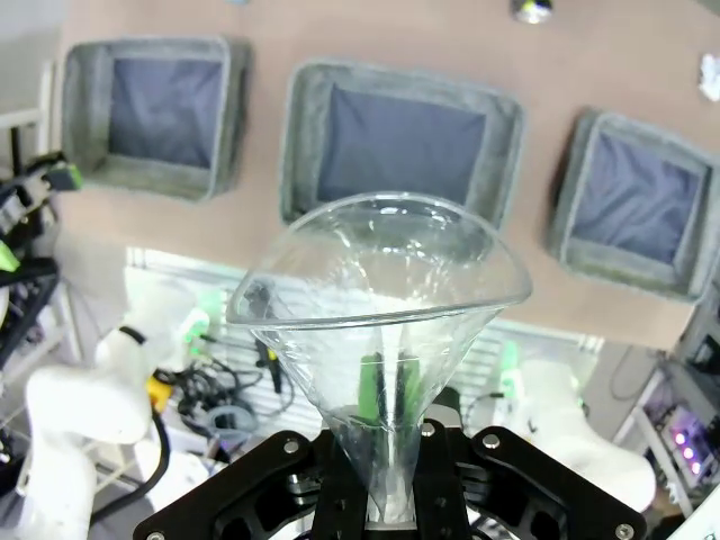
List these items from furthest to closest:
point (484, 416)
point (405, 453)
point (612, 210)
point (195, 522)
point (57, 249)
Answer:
point (57, 249)
point (484, 416)
point (612, 210)
point (405, 453)
point (195, 522)

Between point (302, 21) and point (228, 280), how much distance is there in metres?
0.519

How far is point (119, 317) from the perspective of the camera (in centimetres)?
189.2

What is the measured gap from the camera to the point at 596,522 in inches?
2.59

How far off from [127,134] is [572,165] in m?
0.662

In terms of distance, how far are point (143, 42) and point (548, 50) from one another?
1.824ft

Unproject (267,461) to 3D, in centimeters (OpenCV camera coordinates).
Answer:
(-2.3, 4.6, 9.6)

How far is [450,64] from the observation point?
1.584 feet

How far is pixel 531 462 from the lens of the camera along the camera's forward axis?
0.089 meters

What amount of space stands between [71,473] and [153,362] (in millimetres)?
281

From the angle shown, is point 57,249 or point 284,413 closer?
point 284,413

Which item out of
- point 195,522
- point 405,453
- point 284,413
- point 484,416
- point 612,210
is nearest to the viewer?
point 195,522

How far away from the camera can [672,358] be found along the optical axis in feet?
5.015

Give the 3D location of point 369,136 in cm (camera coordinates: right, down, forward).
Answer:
(1.6, -19.3, 53.3)

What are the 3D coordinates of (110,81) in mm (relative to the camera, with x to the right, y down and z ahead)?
(-394, -318, 524)

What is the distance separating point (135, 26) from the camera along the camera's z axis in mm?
489

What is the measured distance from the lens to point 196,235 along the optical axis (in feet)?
2.062

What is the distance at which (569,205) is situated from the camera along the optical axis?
0.477 meters

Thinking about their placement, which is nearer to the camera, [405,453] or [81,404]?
[405,453]

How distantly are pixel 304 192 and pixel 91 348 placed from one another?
2.117m

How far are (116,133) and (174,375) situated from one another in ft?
1.974

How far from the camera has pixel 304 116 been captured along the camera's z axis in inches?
20.26

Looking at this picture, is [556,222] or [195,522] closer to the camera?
[195,522]
